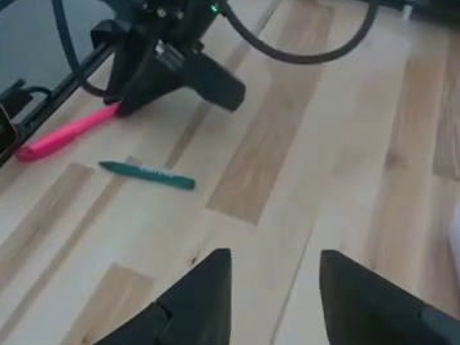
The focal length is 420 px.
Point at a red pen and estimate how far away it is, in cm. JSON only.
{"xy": [35, 151], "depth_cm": 37.6}
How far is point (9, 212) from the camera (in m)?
0.345
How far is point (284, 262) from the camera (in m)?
0.327
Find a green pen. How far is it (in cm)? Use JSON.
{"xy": [162, 177], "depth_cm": 36.8}
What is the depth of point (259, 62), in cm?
48.5
